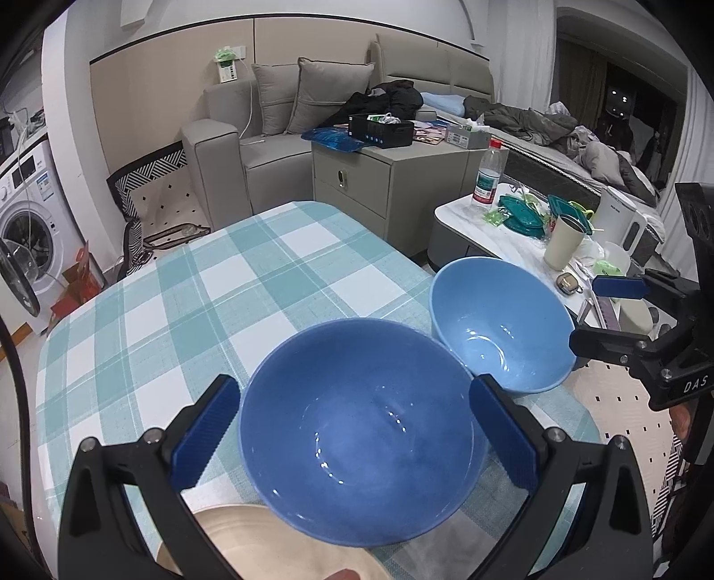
[INFO] point-to-point distance the dark blue bowl near 362,428–the point at 485,242: 55.6 centimeters
[INFO] the dark blue bowl near 362,428 distance from lens: 21.7 centimeters
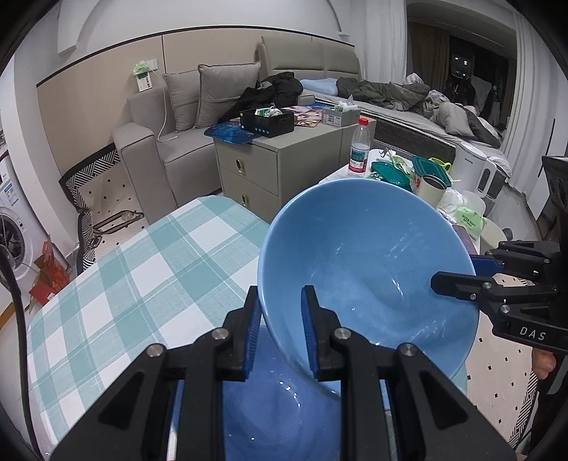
[INFO] point-to-point distance the light blue bowl near 365,269–the checked tabletop near 142,269: 38.4 centimeters
[INFO] the light blue bowl near 365,269 distance from lens: 18.9 centimeters
